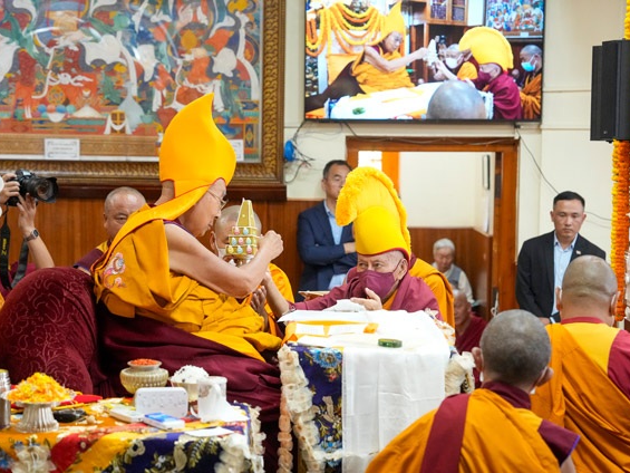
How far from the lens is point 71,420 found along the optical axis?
3.17 m

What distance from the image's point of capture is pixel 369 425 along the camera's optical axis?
151 inches

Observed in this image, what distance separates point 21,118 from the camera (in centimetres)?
805

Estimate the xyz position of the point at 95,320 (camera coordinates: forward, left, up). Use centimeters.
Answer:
(417, 87, -33)

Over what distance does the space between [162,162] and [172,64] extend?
3.88m

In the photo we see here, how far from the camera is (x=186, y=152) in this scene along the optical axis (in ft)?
14.1

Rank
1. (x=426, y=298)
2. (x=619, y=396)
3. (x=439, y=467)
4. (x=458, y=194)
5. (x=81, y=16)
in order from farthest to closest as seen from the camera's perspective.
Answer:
(x=458, y=194) > (x=81, y=16) > (x=426, y=298) > (x=619, y=396) > (x=439, y=467)

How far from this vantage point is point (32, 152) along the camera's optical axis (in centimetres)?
807

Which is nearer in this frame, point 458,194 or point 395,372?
point 395,372

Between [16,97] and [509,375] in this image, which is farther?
[16,97]

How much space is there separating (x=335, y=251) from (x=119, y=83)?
6.90 feet

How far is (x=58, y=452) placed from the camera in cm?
302

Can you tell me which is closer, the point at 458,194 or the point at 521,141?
the point at 521,141

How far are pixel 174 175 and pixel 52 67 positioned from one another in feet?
13.6

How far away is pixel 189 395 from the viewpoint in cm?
332

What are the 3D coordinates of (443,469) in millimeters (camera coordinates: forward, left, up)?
(2783, -334, -605)

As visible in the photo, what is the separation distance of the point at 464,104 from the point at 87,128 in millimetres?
2899

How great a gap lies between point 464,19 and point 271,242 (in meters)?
4.38

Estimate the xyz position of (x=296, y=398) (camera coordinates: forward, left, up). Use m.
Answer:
(3.83, 0.07, -0.58)

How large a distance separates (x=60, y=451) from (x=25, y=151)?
542 cm

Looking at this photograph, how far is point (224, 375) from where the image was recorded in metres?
4.07

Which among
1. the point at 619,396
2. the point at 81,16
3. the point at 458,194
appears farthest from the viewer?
the point at 458,194

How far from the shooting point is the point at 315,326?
4.14 m
